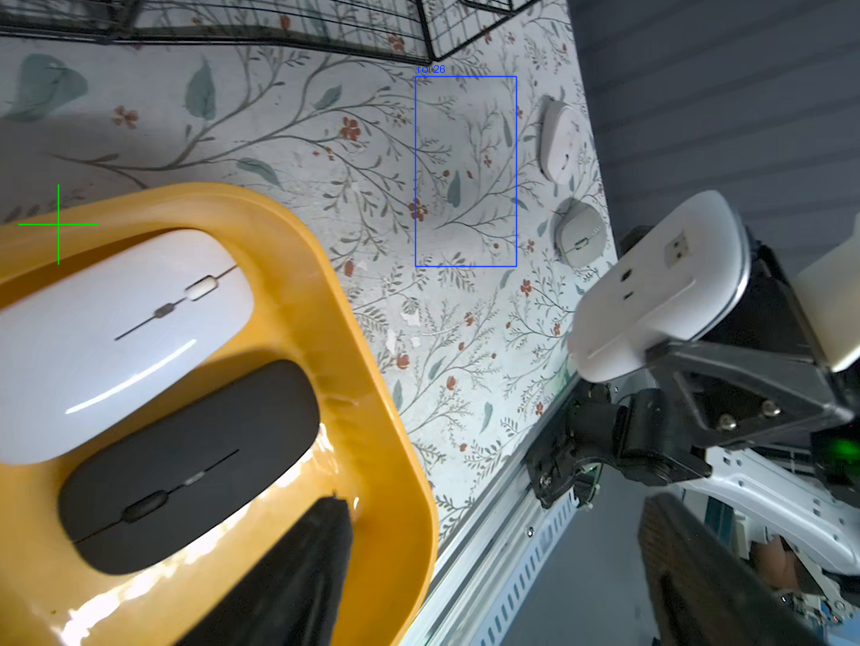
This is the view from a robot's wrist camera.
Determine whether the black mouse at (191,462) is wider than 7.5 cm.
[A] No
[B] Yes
A
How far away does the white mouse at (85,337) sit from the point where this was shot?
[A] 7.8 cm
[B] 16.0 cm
B
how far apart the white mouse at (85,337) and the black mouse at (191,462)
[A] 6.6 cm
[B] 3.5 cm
A
